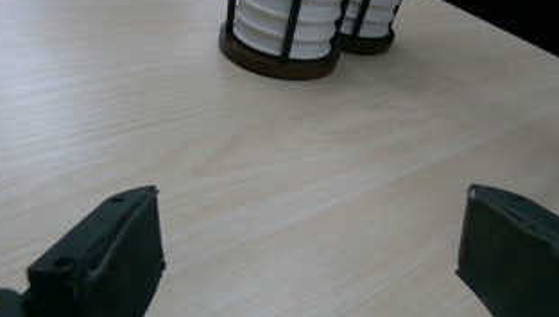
> Please compute the straight-line distance between point 473,63 and point 502,94. Report lengths in meters. Digits only.
0.058
> dist point 153,72 to point 491,158 (meters)? Digits only.
0.247
> Compare the depth of point 153,72 and point 541,310; which is closer to the camera?
point 541,310
> How far from point 497,235 is point 481,215 (meters)? Digits only.
0.007
> Point 497,235 — depth (meters)? Digits only.
0.083
